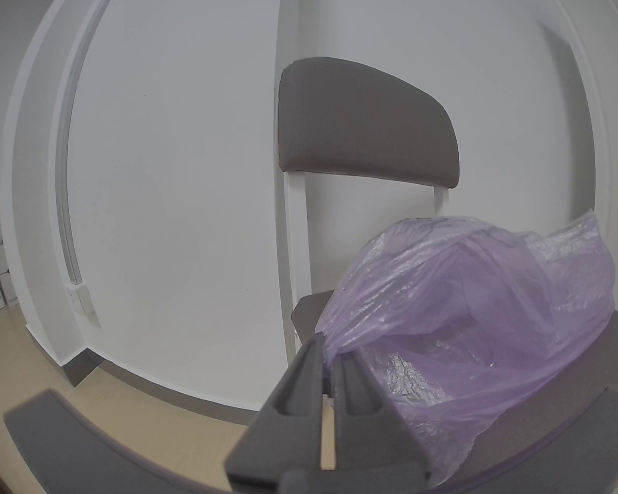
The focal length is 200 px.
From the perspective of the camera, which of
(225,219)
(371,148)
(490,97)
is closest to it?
(371,148)

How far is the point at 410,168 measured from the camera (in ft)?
1.00

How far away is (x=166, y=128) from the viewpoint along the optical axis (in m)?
0.29

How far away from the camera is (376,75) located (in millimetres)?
259

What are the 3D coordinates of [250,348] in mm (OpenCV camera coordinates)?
(-119, 205, 380)

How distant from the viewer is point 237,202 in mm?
316

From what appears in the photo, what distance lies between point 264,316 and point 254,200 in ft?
0.68

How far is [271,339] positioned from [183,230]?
0.26m

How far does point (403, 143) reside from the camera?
0.29 m

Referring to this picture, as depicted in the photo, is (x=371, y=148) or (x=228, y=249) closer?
(x=371, y=148)

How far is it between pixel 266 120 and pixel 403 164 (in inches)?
9.27

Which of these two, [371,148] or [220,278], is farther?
[220,278]

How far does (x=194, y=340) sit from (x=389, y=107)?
23.26 inches

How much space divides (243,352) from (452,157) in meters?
0.60

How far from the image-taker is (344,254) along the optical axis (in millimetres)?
594

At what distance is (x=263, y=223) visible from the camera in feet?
1.06

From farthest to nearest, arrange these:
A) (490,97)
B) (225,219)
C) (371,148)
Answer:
1. (490,97)
2. (225,219)
3. (371,148)

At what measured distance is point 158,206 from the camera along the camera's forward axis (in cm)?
33.0

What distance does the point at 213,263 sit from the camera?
34.5 centimetres

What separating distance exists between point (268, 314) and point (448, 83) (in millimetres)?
832

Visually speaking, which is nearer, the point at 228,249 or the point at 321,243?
the point at 228,249

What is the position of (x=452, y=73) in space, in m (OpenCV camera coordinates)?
(0.467, -0.568, 0.421)

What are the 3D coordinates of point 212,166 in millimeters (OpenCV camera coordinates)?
(-164, -131, 306)
